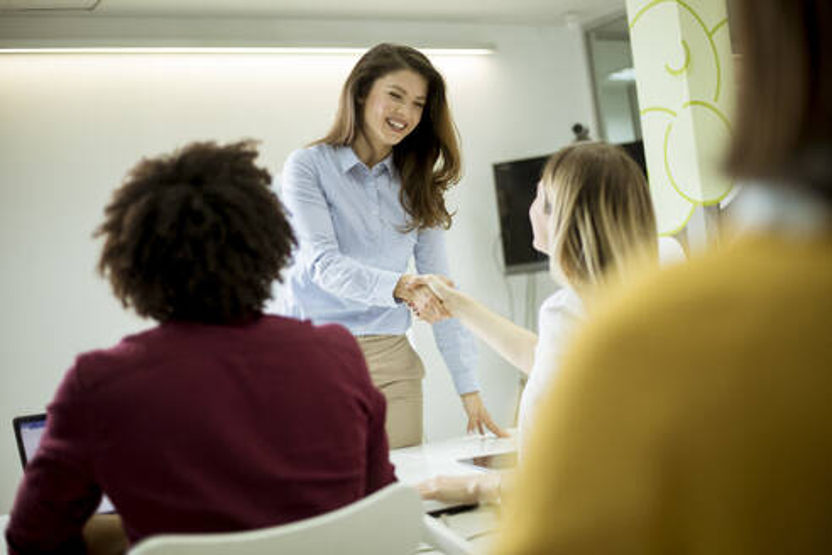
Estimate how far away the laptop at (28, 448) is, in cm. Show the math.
Edges: (26, 415), (99, 513)
Actual size ≈ 26.9 cm
Apparent size = √((99 − 26)² + (513 − 415)²) = 122 px
Focal length ≈ 810 px
Depth = focal length × actual size ÷ apparent size = 810 × 26.9 ÷ 122 = 178.6 cm
